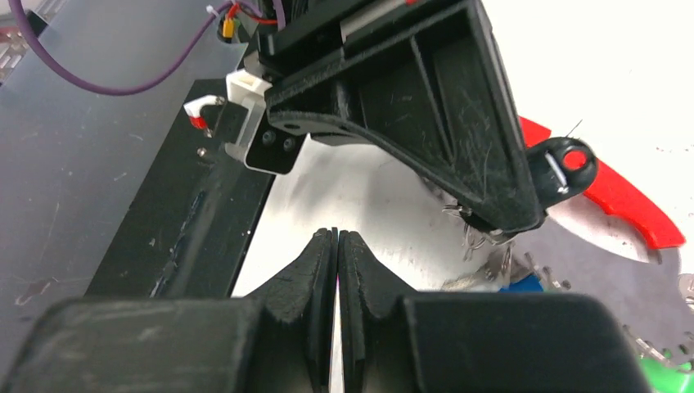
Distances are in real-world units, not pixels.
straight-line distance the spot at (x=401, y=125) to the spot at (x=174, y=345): 12.7 centimetres
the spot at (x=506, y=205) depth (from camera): 12.2 centimetres
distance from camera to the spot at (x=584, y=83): 23.9 centimetres
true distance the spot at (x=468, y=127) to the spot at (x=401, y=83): 3.4 centimetres
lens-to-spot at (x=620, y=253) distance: 18.9 centimetres
